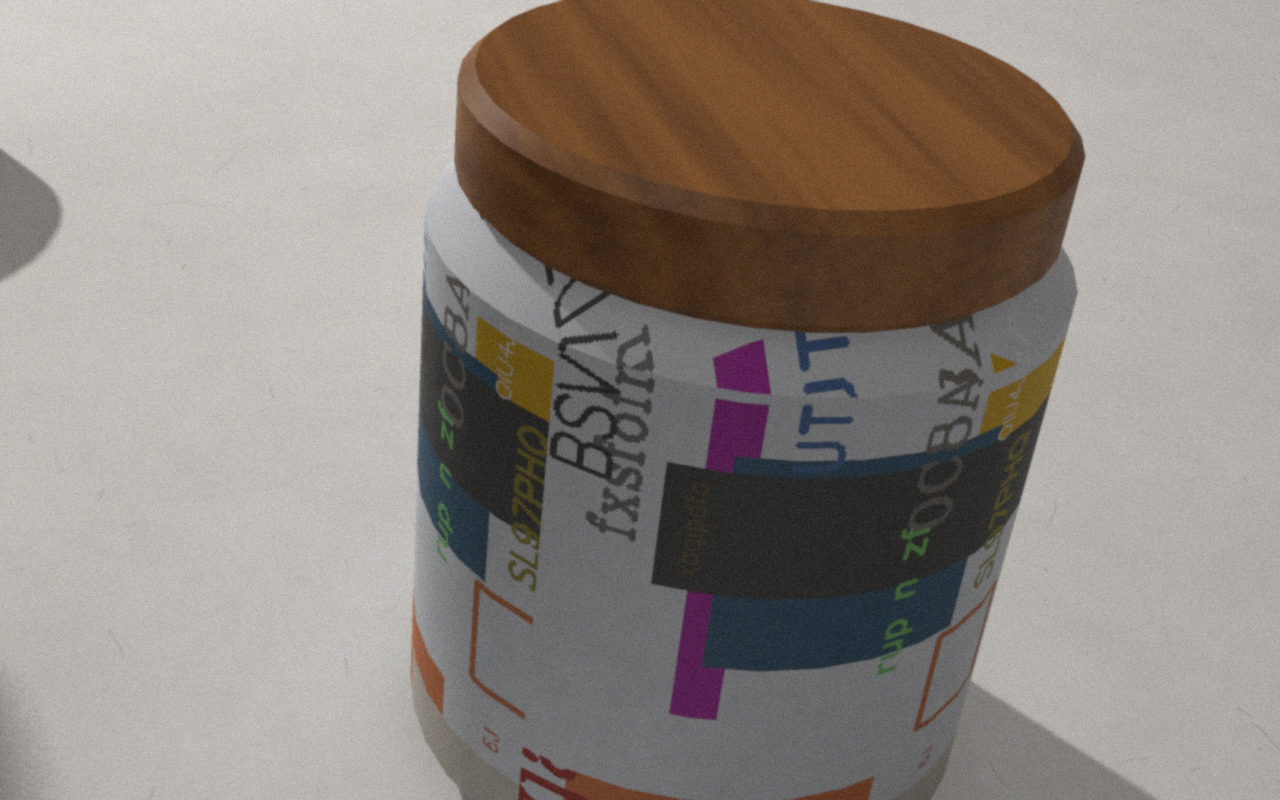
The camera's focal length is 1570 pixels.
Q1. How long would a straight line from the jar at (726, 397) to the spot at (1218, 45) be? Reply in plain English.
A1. Around 0.483 m, point to point.

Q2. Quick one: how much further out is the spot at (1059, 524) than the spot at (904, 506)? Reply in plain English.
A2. Around 0.122 m, I think.

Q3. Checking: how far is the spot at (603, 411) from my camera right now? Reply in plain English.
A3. The camera is 0.177 m from the spot at (603, 411).

